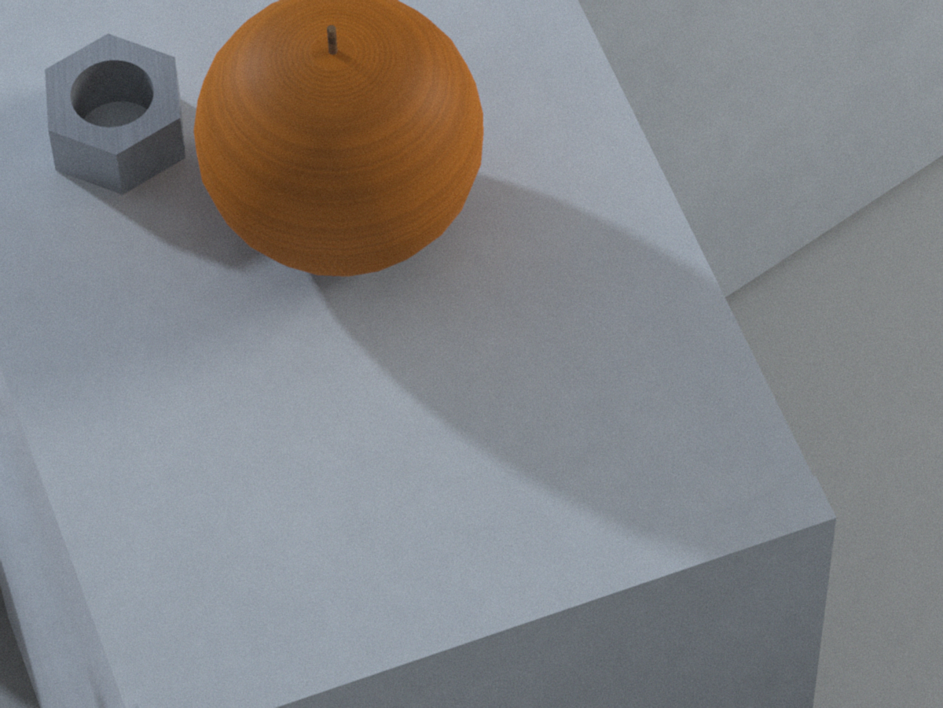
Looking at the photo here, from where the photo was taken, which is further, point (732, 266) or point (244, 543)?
point (732, 266)

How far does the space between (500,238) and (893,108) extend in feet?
1.650

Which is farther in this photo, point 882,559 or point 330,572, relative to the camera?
point 882,559

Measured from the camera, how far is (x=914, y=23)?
1.556 metres

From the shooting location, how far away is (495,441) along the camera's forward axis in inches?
42.98

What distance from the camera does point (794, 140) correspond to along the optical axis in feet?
5.122

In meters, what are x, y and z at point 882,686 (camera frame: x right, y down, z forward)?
(0.162, 0.131, 1.526)

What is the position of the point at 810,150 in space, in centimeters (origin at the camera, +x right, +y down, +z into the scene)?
(13.8, -8.3, 157.7)

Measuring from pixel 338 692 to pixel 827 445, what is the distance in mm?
567

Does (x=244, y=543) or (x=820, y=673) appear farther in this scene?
(x=820, y=673)

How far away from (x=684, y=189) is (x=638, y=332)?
425mm

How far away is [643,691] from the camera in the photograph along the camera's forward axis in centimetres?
112.0

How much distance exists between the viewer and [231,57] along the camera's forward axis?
3.557 feet

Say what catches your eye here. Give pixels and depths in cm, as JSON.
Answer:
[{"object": "nut", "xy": [105, 83], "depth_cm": 115.0}]

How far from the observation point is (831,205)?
5.335ft

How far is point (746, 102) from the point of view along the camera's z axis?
4.960 feet

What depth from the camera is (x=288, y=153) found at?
106.6 cm

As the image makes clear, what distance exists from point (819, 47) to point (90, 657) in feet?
1.671
